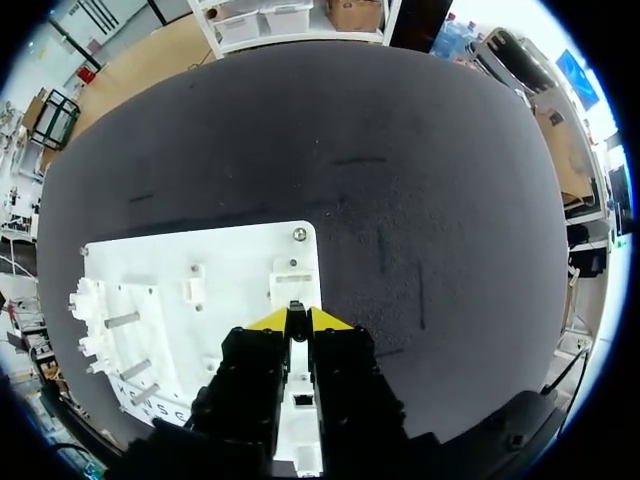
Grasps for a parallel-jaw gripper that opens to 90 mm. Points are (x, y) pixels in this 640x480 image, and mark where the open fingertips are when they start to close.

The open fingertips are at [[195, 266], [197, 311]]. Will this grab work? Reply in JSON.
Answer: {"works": true}

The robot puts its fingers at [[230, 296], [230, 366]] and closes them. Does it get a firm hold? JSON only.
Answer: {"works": false, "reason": "misses"}

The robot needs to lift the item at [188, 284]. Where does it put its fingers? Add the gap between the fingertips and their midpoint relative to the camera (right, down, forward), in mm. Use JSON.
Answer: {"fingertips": [[180, 287], [213, 291]], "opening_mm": 32, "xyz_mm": [-86, 43, 143]}

